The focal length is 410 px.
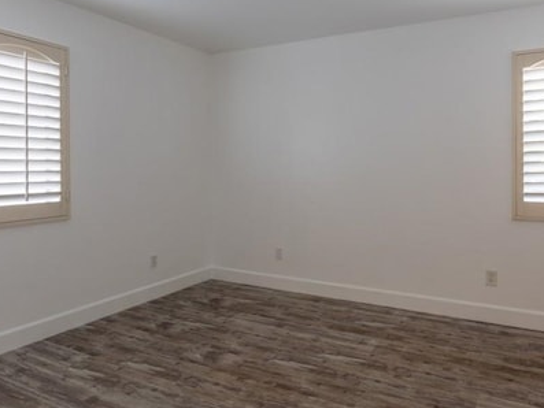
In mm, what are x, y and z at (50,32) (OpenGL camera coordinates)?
(-1740, 1368, -3376)

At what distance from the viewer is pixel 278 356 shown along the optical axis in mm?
3005

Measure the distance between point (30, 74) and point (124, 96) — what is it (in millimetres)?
845

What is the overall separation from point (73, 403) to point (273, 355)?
123 centimetres

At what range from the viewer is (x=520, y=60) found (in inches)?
124

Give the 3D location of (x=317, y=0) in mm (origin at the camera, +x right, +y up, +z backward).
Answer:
(365, 1625, -3184)

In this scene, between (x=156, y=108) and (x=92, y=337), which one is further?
(x=156, y=108)

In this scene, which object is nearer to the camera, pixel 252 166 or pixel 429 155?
pixel 429 155

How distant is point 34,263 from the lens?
11.3ft

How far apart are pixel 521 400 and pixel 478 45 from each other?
2.71 metres

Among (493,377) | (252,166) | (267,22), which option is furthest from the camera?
(252,166)

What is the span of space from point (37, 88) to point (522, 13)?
392 centimetres

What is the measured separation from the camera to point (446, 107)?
3540 mm

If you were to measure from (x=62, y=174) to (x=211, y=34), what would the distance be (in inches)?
76.0

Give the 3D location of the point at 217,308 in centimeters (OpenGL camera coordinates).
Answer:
(-50, -97, -404)

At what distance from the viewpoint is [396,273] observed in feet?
12.8

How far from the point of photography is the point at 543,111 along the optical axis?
10.1 feet

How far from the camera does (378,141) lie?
12.8 ft

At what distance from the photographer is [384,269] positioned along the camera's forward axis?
3.96 m

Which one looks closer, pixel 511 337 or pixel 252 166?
pixel 511 337

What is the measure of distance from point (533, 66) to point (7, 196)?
163 inches

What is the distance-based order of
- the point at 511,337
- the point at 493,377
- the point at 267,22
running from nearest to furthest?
the point at 493,377 → the point at 511,337 → the point at 267,22

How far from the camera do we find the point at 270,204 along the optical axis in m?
4.64
